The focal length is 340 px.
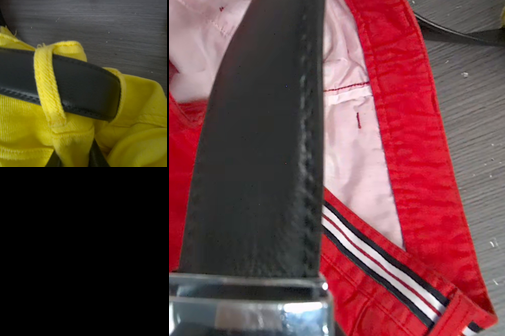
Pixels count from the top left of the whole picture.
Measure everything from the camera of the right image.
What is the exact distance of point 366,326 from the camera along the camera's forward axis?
21.1 cm

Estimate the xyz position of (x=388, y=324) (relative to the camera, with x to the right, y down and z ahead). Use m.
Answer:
(0.024, 0.080, 0.211)

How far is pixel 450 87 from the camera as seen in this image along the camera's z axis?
284 millimetres

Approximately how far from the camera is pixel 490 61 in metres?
0.291

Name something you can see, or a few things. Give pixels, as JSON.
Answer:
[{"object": "silver buckle", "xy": [242, 315]}]

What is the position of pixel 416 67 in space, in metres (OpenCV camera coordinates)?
(0.051, -0.067, 0.264)

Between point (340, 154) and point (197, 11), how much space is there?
0.462 feet

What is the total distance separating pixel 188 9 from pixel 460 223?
0.742 ft

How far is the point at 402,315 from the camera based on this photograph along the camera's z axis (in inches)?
8.35

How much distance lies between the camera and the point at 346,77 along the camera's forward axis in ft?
0.858

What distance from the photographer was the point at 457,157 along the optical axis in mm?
271

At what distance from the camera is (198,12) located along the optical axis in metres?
0.222

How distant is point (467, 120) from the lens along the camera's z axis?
0.279 metres

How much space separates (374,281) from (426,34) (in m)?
0.183
